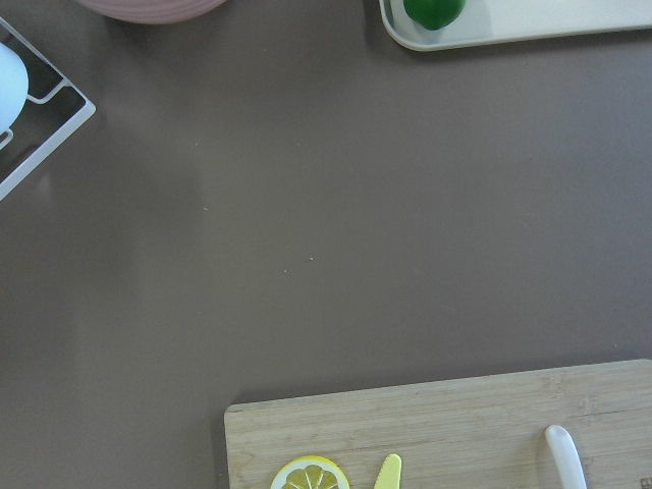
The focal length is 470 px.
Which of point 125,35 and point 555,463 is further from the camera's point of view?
point 125,35

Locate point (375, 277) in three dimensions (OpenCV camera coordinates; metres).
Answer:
(0.038, 0.024, 0.372)

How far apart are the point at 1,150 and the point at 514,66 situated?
41.2 cm

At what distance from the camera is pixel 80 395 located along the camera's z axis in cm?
35.2

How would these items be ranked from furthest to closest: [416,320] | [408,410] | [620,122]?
[620,122] > [416,320] > [408,410]

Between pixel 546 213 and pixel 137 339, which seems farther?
pixel 546 213

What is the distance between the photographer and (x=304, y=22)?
38.8 centimetres

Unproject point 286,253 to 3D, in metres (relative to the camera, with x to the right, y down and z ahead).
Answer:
(-0.031, 0.005, 0.370)

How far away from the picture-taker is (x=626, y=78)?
398 millimetres

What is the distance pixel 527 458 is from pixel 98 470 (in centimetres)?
31.5

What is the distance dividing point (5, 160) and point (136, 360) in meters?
0.181

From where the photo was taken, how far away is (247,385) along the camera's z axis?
0.359 meters

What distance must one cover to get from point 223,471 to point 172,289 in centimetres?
14.0

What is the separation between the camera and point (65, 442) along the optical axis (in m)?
0.348

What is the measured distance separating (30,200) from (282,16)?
0.808 feet

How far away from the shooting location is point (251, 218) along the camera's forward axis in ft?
1.217

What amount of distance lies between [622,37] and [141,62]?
15.84 inches

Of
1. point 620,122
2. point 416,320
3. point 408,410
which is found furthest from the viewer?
point 620,122

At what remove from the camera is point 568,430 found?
0.351 meters

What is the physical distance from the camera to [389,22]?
0.382m

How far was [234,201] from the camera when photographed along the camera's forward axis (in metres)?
0.372

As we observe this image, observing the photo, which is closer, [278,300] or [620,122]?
[278,300]

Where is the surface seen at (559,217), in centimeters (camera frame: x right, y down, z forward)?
(18.9, -2.4, 38.4)
